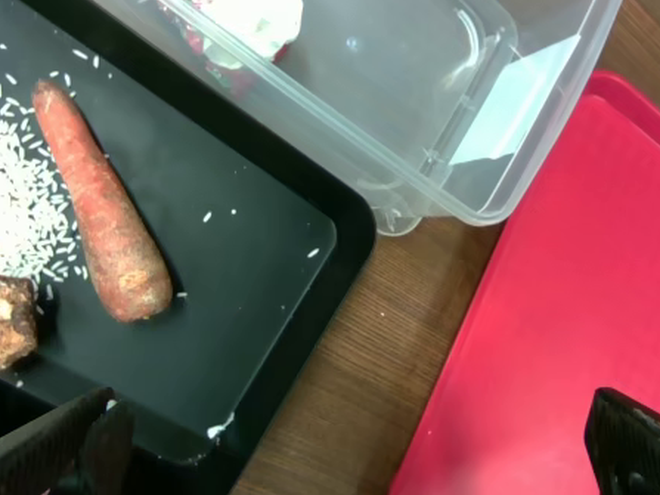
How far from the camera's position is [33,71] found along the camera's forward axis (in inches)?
10.05

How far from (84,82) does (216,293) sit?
0.134 m

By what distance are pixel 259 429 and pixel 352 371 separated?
0.073 meters

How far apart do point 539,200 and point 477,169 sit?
0.117 meters

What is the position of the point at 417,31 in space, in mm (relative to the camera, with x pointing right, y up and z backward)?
(59, 146, -319)

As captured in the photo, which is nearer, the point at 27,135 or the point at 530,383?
the point at 27,135

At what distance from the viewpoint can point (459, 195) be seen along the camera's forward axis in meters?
0.254

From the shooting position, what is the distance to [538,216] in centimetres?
34.8

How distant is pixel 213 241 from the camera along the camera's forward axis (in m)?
0.279

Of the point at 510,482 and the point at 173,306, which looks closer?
the point at 173,306

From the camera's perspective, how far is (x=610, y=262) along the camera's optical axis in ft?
1.203

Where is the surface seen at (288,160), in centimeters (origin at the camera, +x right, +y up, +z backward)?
(-2.3, 4.9, -26.9)

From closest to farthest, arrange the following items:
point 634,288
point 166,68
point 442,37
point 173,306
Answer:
point 166,68, point 173,306, point 442,37, point 634,288

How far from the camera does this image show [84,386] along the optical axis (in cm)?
25.9

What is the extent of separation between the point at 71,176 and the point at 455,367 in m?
0.257

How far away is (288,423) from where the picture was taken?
292mm

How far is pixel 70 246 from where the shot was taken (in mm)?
257

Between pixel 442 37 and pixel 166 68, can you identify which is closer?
pixel 166 68

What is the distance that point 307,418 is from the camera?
295 mm

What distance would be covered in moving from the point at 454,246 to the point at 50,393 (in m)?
0.253

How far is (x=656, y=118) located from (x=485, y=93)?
6.54 inches

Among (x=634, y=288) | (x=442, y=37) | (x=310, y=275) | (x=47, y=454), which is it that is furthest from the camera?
(x=634, y=288)

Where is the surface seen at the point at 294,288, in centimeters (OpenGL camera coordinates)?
(-2.1, -2.5, -29.3)
